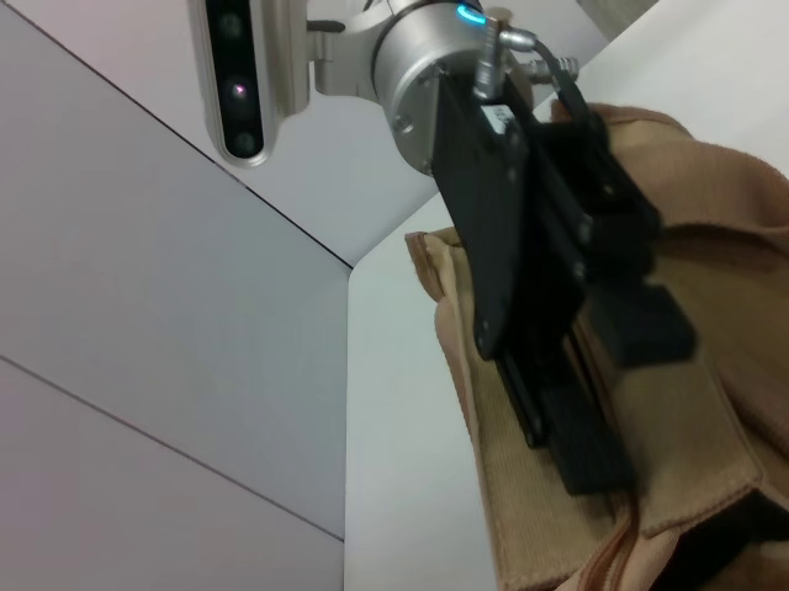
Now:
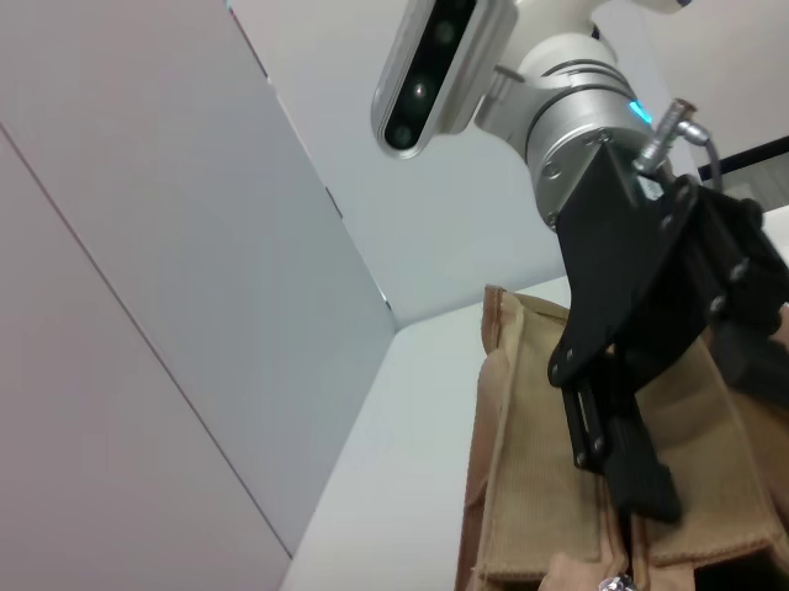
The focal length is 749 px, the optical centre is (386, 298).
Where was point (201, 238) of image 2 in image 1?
[111, 283]
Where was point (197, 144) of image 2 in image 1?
[62, 189]
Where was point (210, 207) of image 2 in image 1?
[106, 247]
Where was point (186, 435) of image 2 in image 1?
[187, 483]
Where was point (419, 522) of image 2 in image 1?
[446, 459]
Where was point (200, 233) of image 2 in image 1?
[108, 279]
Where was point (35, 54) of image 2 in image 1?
out of view
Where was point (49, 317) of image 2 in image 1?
out of view
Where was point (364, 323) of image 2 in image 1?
[315, 281]
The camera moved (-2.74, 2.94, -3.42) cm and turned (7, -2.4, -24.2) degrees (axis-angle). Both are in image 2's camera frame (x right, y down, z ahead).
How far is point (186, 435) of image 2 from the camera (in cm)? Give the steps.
Same point in image 1: (187, 483)
Lens distortion: small
With the camera's turn undone = (187, 483) rotated by (-7, 2.4, 24.2) degrees = (135, 483)
Disparity in x = 135 − 186 = -51 px
Pixels from centre = 135 − 386 = -251 px
Depth = (focal length × move right − pixels from centre × move ahead) / disparity = (749 × (-2.74) − (-251) × (-3.42)) / (-51) = (-2052.26 − 858.42) / (-51) = -2910.68 / (-51) = 57.1 cm
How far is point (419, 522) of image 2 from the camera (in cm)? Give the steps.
Same point in image 1: (446, 459)
Lens distortion: small
With the camera's turn undone = (446, 459) rotated by (-7, 2.4, 24.2) degrees = (386, 573)
Disparity in y = 573 − 522 = 51 px
Pixels from centre = 573 − 298 = 275 px
Depth = (focal length × move down − pixels from centre × move ahead) / disparity = (749 × 2.94 − 275 × (-3.42)) / 51 = (2202.06 − (-940.5)) / 51 = 3142.56 / 51 = 61.6 cm
